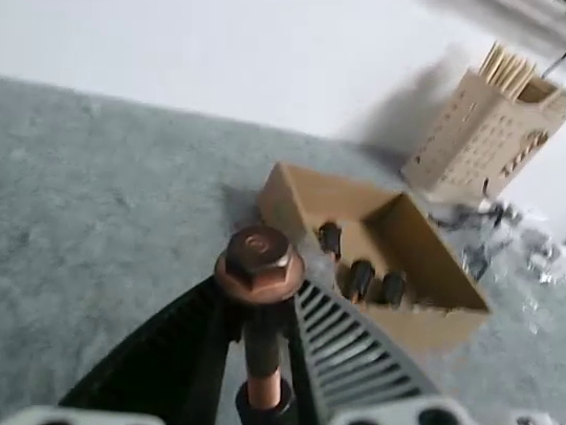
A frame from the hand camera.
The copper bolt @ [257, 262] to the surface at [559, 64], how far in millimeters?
726 mm.
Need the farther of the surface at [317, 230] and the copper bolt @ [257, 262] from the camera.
The surface at [317, 230].
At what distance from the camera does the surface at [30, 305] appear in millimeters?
252 mm.
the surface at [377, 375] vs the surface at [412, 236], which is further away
The surface at [412, 236].
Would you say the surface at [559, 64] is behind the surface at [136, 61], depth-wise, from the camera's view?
Yep.
